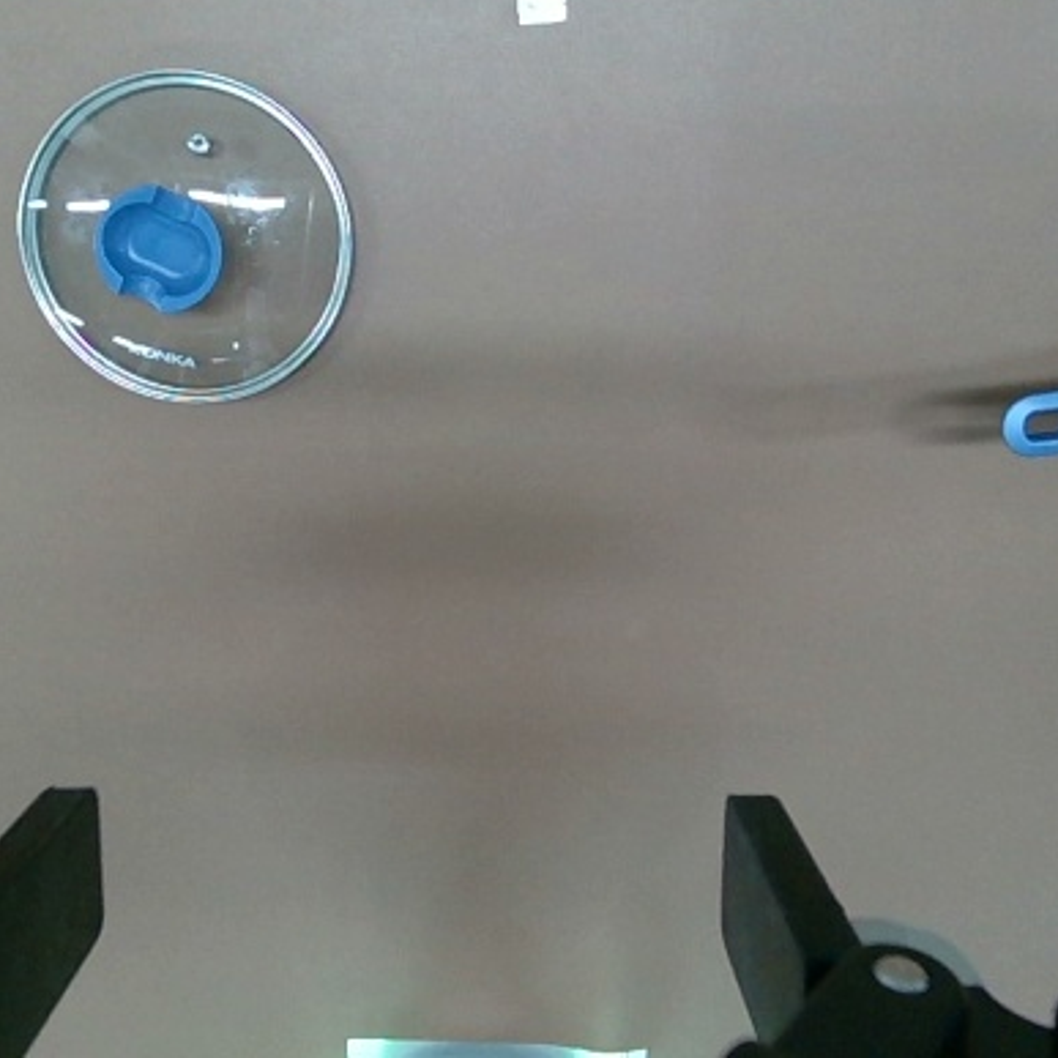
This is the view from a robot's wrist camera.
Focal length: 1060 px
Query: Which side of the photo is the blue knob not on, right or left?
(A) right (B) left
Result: A
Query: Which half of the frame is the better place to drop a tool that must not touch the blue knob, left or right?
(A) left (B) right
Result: B
